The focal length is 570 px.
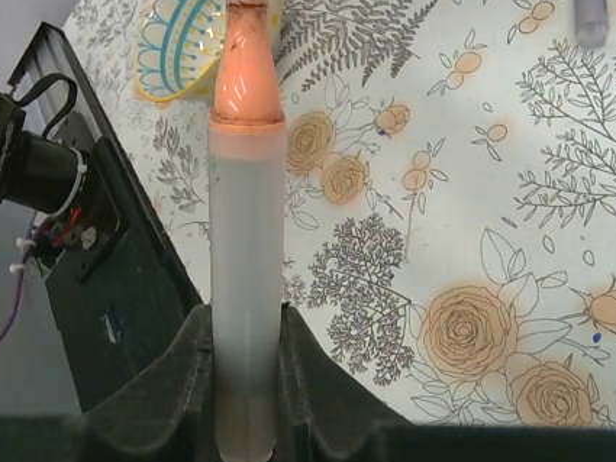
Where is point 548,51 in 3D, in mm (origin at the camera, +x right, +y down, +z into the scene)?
(103, -77, 255)

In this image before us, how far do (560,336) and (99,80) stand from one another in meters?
0.481

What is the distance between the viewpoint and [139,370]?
36.9 cm

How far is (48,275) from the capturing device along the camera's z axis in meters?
0.492

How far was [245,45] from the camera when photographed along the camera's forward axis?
9.5cm

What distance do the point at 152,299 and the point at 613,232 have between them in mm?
279

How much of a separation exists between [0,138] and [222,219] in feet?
1.267

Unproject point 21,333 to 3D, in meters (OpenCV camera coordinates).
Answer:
(-0.263, 0.094, 0.497)

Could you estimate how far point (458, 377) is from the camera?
0.772ft

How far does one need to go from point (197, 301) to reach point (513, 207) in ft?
0.644

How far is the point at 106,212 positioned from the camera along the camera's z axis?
1.477 ft

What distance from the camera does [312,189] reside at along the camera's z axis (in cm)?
31.9

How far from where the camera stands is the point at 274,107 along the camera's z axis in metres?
0.097

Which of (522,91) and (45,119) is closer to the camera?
(522,91)

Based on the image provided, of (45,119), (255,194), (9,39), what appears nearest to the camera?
(255,194)

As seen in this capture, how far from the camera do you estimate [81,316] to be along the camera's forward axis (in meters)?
0.435

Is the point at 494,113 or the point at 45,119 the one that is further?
the point at 45,119

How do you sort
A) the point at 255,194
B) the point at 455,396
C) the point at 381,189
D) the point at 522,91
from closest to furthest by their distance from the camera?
1. the point at 255,194
2. the point at 455,396
3. the point at 522,91
4. the point at 381,189

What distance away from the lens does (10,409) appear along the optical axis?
1.532 feet

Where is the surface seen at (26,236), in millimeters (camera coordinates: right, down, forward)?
(-280, 6, 542)

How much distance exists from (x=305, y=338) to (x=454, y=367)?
139 mm

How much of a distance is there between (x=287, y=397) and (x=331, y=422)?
0.013 m

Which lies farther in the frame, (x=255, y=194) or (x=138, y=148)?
(x=138, y=148)
